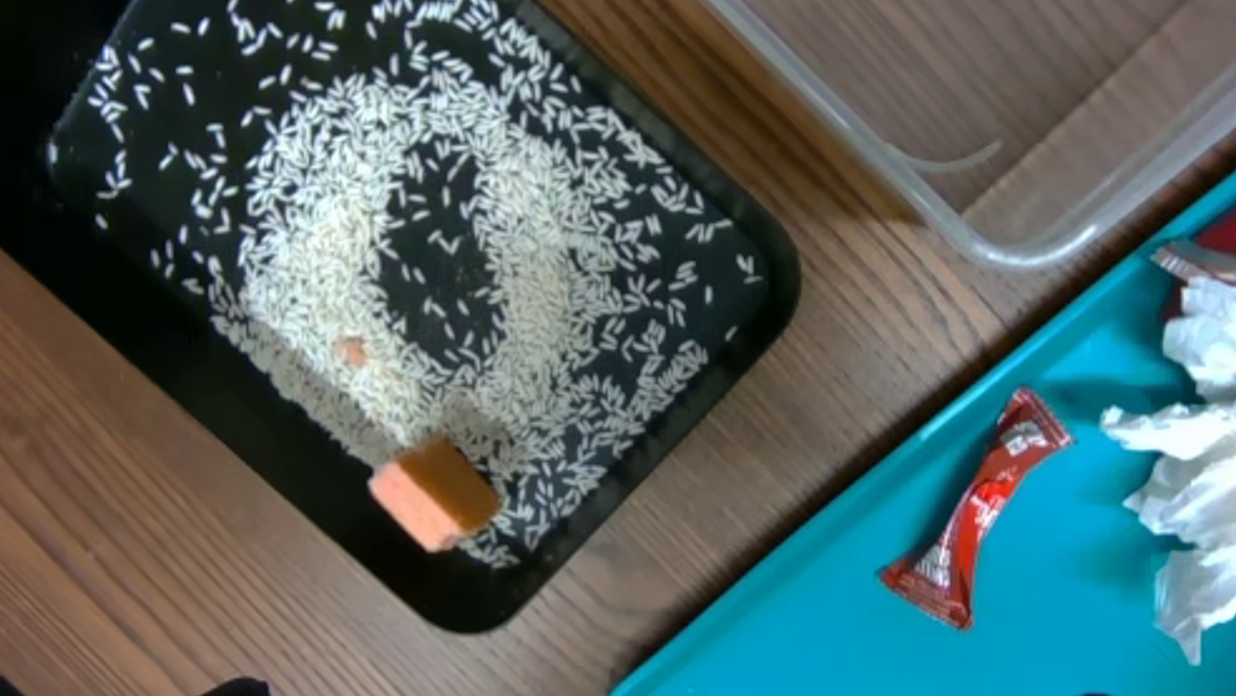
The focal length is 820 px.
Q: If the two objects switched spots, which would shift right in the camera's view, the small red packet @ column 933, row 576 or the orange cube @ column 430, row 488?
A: The orange cube
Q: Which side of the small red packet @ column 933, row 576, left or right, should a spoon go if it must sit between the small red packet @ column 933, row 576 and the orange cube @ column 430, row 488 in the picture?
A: Left
